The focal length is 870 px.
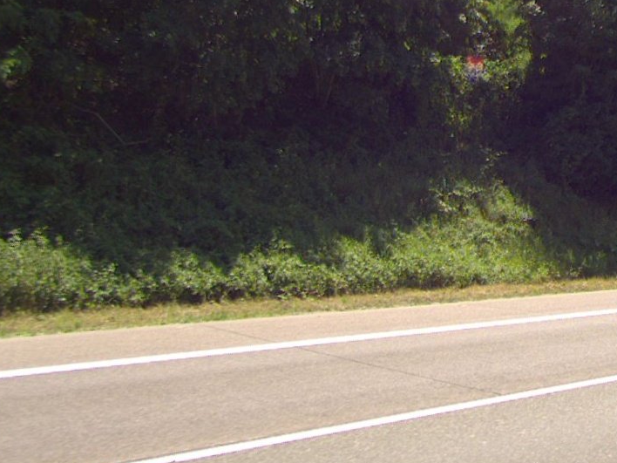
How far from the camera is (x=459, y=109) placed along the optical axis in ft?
88.7

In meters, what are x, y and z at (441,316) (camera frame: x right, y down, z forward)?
(1.99, 1.22, 12.74)

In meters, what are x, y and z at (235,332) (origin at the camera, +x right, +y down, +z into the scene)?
(-0.88, 1.24, 11.31)

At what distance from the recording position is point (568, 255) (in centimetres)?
2090

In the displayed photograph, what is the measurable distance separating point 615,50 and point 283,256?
44.4 ft

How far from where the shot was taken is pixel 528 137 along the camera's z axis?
2803 cm

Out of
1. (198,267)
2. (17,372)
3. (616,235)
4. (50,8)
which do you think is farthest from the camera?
(616,235)

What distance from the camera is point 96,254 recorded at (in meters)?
15.9

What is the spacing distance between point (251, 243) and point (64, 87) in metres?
4.87

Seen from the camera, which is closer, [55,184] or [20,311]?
[20,311]

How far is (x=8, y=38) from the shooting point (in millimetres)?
19588

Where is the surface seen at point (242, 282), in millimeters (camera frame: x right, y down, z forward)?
(-1126, 890, 15968)

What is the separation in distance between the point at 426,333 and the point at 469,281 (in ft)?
25.9

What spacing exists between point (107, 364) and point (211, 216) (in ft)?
29.6

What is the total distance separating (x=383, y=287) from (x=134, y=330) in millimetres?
6885

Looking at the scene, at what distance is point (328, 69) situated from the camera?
23.4 meters

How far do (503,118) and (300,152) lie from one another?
919cm

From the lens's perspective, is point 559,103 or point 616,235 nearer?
point 616,235

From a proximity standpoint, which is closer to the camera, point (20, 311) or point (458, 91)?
point (20, 311)

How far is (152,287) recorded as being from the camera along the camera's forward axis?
50.6 ft

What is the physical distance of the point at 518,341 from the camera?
1003cm

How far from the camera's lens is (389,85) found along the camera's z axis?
26.1 m

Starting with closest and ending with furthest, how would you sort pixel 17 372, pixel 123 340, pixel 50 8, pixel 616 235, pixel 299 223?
pixel 17 372 → pixel 123 340 → pixel 50 8 → pixel 299 223 → pixel 616 235
